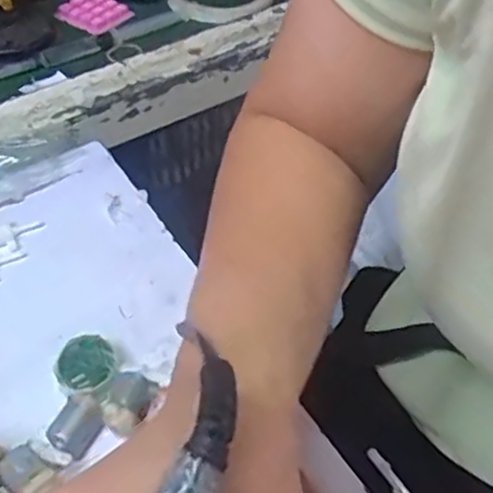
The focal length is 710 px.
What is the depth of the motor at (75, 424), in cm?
34.9
